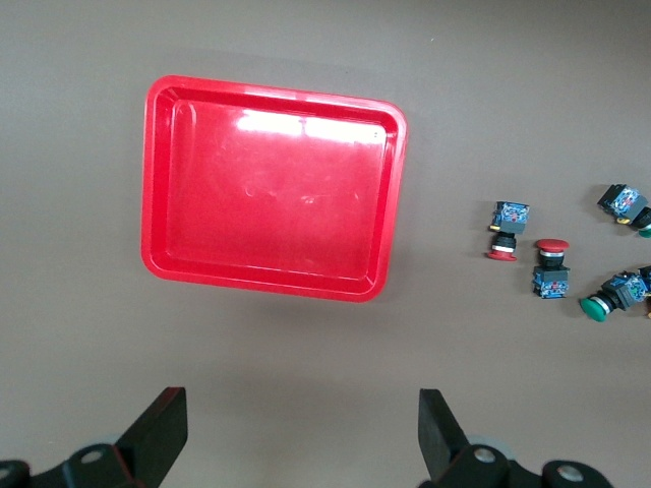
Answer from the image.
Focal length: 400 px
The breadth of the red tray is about 32.6 cm.
